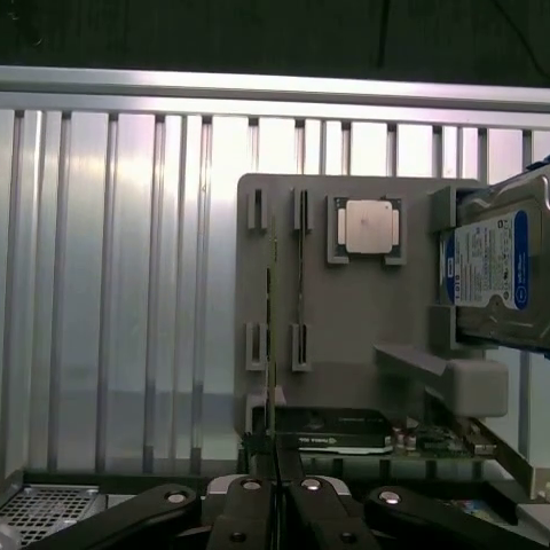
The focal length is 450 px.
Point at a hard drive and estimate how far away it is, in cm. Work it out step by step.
Location: (521, 274)
Opposite edges: (523, 173), (523, 347)
Size in pixels = 347 - 173 = 174 px
True size ≈ 10.2 cm
Distance = focal length · true size / size in pixels = 450 · 10.2 / 174 = 26.4 cm
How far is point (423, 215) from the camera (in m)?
0.376
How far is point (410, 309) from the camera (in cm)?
37.2
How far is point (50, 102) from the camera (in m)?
0.381
